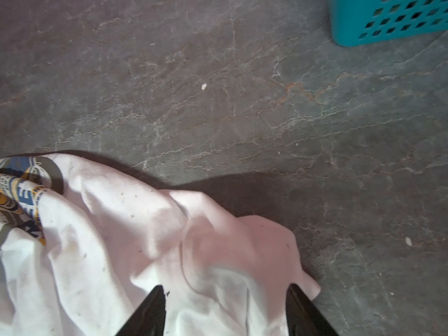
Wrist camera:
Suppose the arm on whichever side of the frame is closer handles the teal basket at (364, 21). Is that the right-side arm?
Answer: yes
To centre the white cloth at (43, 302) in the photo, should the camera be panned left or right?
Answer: left
